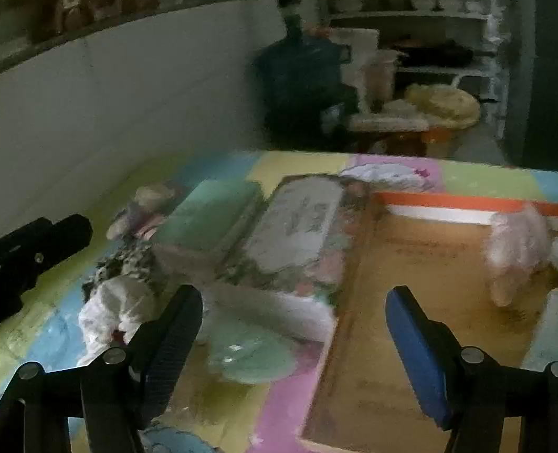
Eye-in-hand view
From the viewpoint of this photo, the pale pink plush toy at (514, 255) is 17.0 centimeters away.
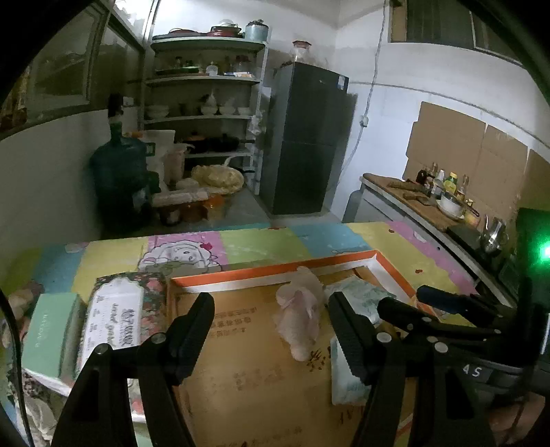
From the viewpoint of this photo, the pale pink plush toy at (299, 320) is 16.1 centimeters away.
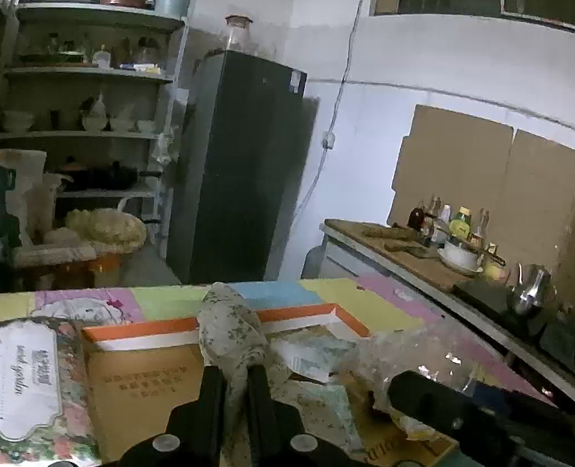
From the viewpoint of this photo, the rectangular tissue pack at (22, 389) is 13.7 centimeters away.
